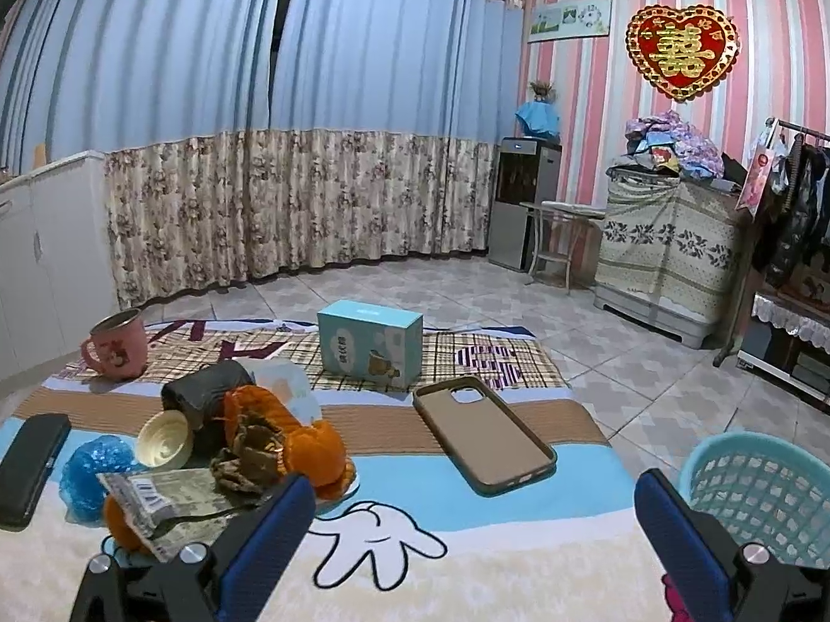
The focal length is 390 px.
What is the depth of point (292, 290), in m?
2.077
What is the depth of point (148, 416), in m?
0.287
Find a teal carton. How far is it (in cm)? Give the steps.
Location: (368, 341)
Edge pixels: (363, 378), (376, 305)
Size in the image = √((376 − 363)² + (378 − 305)²) = 74 px
True size ≈ 7.9 cm
Distance = focal length × true size / size in the image = 390 × 7.9 / 74 = 41.6 cm
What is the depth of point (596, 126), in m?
2.355
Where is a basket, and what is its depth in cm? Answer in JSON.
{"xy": [774, 495], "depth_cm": 31.7}
